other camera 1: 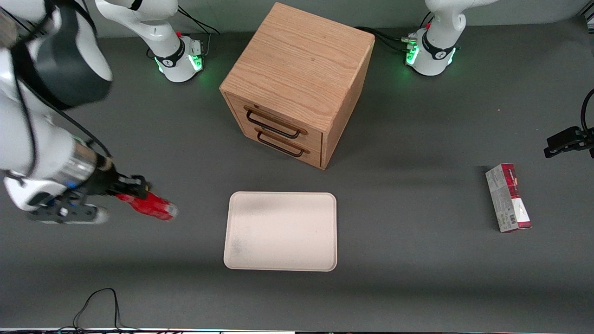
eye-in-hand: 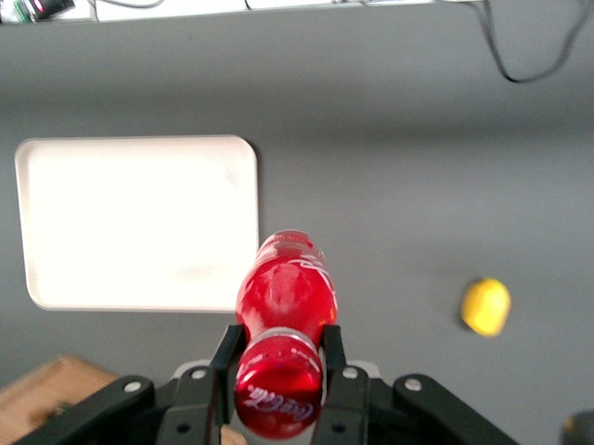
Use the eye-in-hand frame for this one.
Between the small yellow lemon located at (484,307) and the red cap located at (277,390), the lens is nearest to the red cap.
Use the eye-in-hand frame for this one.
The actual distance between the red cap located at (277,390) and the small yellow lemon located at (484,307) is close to 491 mm.
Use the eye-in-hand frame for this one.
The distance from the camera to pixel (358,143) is 529 mm.
